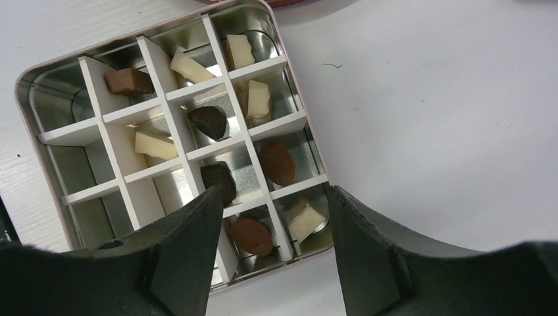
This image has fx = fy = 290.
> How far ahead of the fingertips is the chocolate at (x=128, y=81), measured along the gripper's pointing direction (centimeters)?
9.0 centimeters
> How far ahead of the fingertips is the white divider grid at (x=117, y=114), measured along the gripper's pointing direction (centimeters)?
6.2 centimeters
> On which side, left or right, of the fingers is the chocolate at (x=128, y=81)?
left
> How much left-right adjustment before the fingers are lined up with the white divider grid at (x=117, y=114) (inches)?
4.2 inches to the left
